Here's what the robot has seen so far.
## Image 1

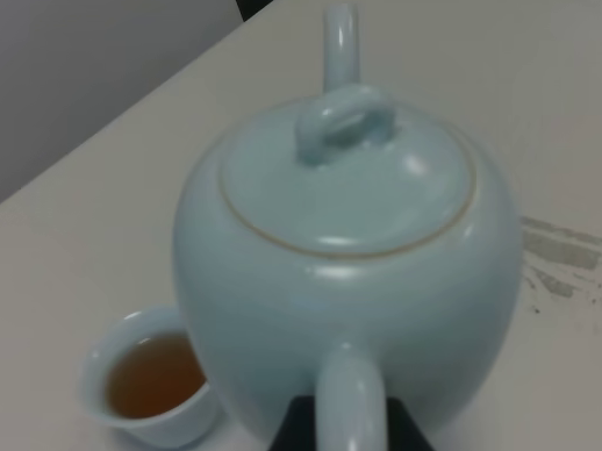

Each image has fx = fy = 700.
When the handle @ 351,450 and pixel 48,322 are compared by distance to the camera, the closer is the handle @ 351,450.
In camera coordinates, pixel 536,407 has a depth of 0.271 m.
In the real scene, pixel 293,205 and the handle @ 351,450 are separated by 0.051 m, point to point.
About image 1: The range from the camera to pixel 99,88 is 0.646 m.
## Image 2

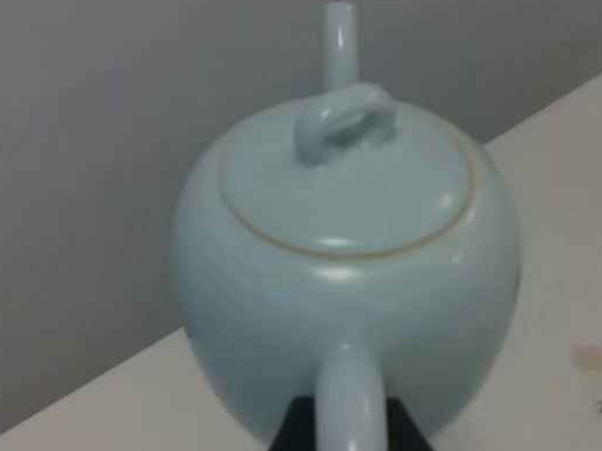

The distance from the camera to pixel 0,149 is 0.471 m.
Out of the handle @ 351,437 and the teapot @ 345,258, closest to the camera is the handle.
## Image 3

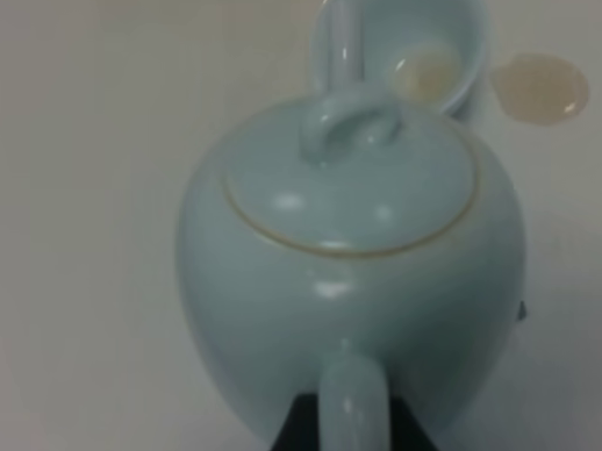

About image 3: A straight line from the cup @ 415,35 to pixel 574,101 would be 0.056 m long.
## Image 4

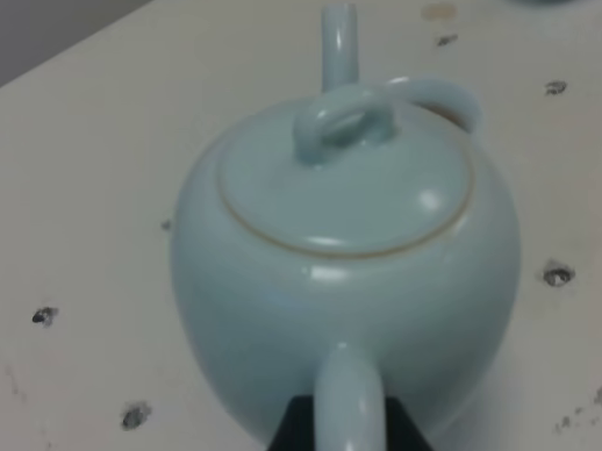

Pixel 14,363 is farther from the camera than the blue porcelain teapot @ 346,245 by 0.174 m.
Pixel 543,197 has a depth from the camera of 0.288 m.
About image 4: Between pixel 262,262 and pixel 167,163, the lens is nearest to pixel 262,262.
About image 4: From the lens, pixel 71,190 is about 0.367 m away.
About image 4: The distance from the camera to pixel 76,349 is 0.294 m.
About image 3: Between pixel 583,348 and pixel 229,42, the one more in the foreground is pixel 583,348.
